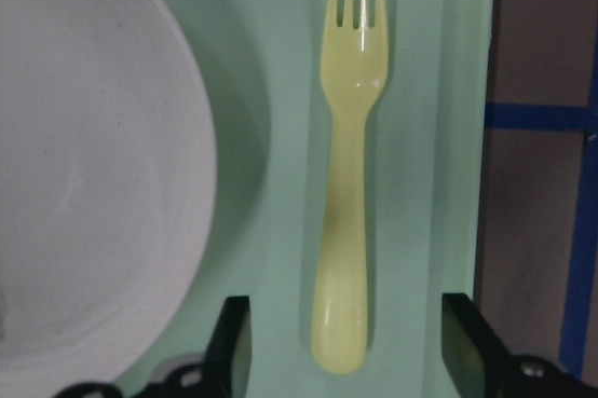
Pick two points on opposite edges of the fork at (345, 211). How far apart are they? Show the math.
Actual size ≈ 13.7 cm
Endpoints: (336, 372), (356, 26)
Apparent size = sqrt((356 - 336)^2 + (372 - 26)^2) = 347 px
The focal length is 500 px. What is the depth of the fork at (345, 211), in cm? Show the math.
Distance = focal length * actual size / apparent size = 500 * 13.7 / 347 = 19.7 cm
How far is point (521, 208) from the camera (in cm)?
19.6
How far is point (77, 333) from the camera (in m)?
0.21
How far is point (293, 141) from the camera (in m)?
0.20
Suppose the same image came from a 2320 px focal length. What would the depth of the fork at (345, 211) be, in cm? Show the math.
Distance = focal length * actual size / apparent size = 2320 * 13.7 / 347 = 91.6 cm
